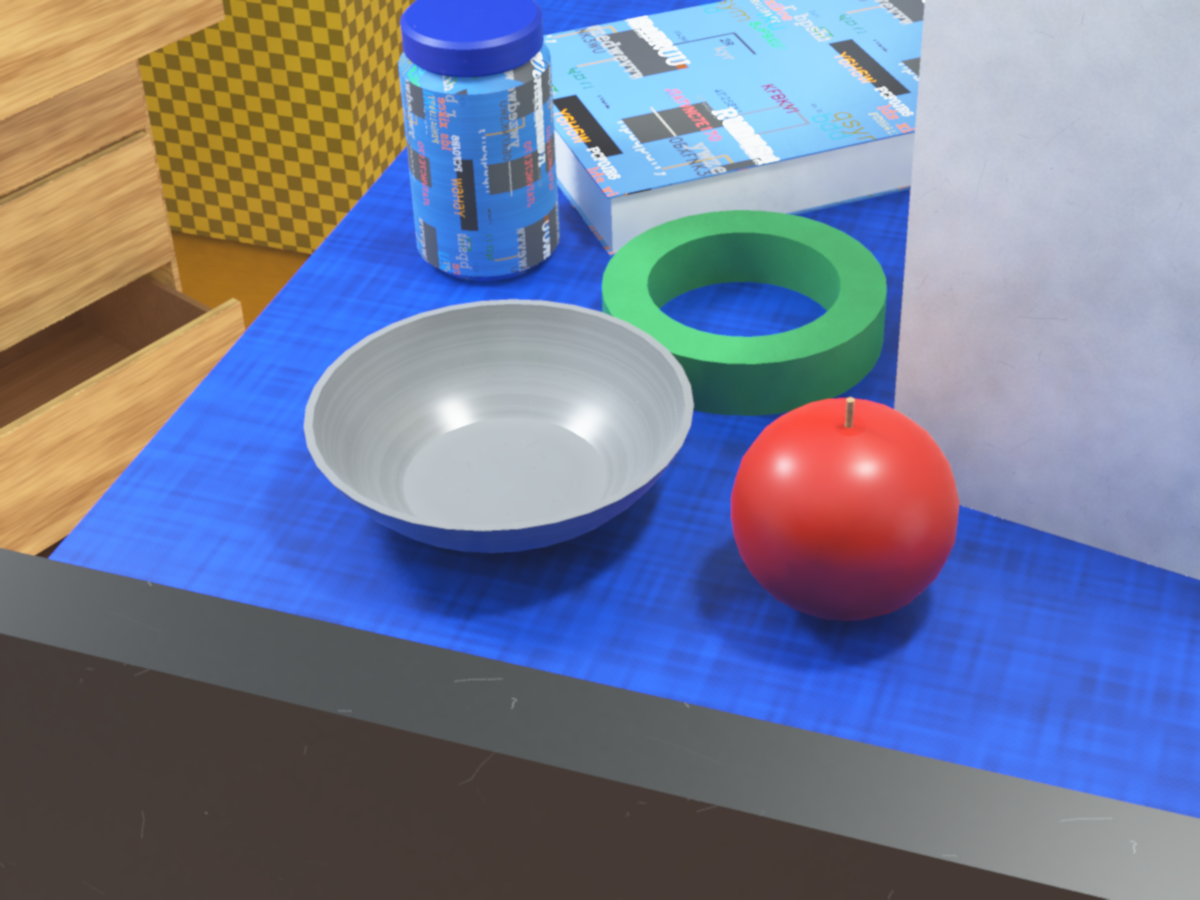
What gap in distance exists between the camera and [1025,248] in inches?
24.54

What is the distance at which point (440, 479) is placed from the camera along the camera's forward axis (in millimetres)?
710

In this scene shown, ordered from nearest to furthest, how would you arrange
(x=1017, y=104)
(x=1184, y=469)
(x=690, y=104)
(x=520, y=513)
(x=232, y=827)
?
1. (x=232, y=827)
2. (x=1017, y=104)
3. (x=1184, y=469)
4. (x=520, y=513)
5. (x=690, y=104)

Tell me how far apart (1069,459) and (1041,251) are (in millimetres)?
79

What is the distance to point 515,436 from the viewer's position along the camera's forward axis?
0.729m

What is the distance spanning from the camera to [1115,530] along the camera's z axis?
667 millimetres

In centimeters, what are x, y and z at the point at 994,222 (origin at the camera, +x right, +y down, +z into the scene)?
(12.6, -7.2, 62.4)

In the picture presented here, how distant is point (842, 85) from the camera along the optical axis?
0.890m

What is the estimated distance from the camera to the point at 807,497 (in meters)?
0.609

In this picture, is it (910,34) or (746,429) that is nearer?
(746,429)

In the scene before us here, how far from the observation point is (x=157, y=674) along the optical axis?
0.334 meters

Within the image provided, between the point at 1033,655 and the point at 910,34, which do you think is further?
the point at 910,34

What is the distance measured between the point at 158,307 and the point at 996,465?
169.7cm

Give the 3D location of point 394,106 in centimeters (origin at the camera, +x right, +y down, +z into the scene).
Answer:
(-25.9, -43.3, 247.3)

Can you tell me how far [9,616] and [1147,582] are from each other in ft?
1.400

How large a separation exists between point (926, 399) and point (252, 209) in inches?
76.02

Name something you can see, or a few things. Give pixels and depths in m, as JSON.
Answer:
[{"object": "jar", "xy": [480, 135], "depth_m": 0.774}, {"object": "bowl", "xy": [499, 423], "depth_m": 0.735}]

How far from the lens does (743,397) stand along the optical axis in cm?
73.6
